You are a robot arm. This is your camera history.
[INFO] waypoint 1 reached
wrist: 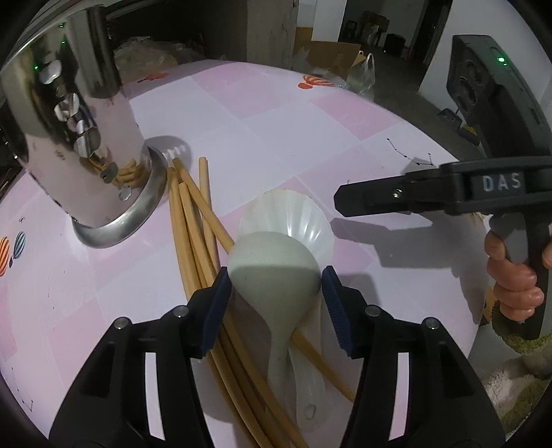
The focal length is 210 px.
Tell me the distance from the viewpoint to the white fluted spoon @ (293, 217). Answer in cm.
14.7 cm

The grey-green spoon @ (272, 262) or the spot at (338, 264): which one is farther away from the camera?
the spot at (338, 264)

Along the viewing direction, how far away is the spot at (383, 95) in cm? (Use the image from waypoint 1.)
140.0 cm

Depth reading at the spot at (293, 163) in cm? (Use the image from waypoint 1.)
19.0 cm

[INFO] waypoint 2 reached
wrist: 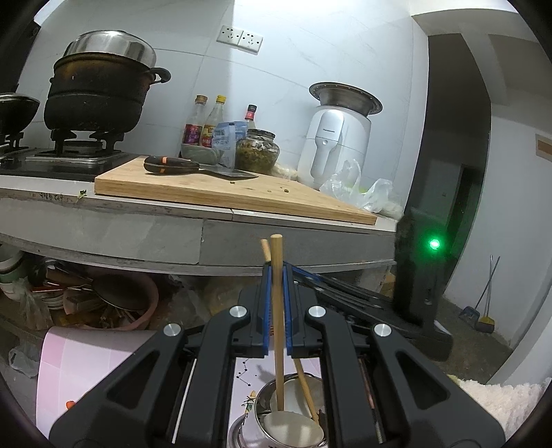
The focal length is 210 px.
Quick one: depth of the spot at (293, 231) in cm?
27.4 cm

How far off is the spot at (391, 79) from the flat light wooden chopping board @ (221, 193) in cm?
130.9 cm

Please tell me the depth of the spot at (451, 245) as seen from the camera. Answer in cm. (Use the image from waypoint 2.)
347.7 cm

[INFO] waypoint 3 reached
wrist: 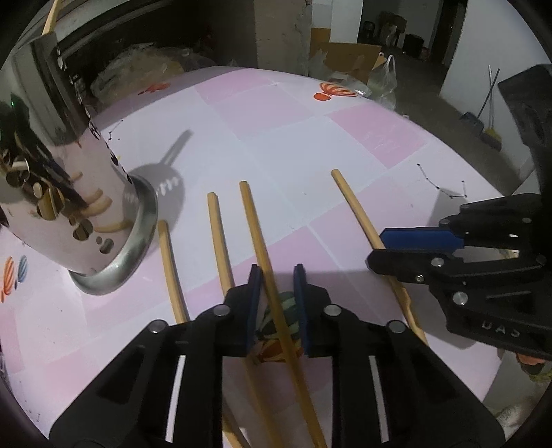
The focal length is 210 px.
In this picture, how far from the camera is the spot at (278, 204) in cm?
15.7 cm

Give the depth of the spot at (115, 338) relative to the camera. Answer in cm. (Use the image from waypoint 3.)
10.2 cm

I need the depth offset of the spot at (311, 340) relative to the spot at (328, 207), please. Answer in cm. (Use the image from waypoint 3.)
-8.8 cm

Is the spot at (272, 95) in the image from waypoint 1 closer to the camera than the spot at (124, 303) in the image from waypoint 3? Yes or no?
no

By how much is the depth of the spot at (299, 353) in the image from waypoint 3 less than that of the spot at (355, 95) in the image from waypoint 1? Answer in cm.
17.7 cm

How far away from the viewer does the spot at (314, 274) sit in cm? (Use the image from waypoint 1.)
11.8 cm

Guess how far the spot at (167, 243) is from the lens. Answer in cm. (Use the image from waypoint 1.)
14.3 cm

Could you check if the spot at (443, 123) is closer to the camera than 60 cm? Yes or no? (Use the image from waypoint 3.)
no

